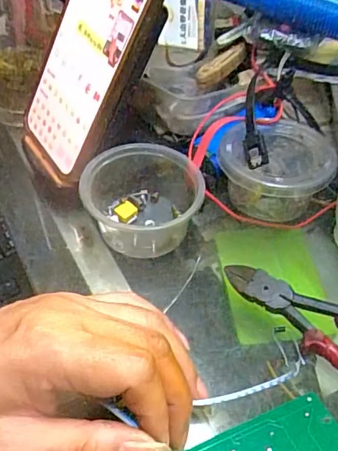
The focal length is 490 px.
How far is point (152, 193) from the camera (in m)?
0.30
